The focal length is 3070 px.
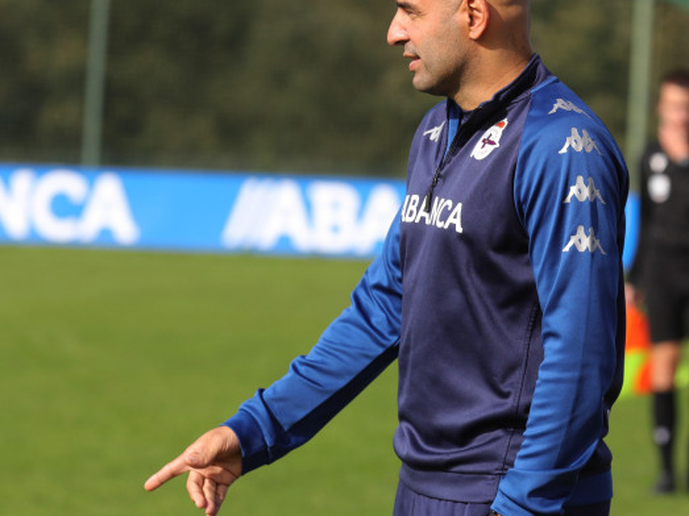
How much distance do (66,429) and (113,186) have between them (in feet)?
93.0

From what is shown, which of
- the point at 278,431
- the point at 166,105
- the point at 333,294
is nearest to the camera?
the point at 278,431

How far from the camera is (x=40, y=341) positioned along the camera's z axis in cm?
2667

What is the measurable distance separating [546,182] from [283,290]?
3165cm

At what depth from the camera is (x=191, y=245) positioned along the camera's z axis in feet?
150

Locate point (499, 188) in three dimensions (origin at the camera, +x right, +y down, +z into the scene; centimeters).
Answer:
(29, -13, 570)

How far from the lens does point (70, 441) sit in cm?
1784

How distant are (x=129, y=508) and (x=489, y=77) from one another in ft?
28.9

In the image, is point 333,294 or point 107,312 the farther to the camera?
point 333,294

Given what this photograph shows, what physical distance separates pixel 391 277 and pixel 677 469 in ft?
37.7

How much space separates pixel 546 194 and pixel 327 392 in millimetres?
1246

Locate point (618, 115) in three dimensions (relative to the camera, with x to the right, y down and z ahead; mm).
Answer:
(4975, -2596, 55885)

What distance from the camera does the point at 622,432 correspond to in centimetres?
2044

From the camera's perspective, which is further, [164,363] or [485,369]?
[164,363]

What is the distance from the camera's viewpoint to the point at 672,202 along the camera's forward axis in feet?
53.7

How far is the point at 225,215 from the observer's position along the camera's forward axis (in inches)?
1816

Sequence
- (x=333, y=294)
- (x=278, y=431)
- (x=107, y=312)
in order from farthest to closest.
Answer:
(x=333, y=294) → (x=107, y=312) → (x=278, y=431)

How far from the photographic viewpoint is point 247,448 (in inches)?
255

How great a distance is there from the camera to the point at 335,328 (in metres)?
6.77

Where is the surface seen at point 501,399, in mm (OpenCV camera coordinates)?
(296, 267, 5807)

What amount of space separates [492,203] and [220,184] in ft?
133

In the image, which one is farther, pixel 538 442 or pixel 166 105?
pixel 166 105

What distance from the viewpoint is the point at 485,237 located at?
5.74 meters
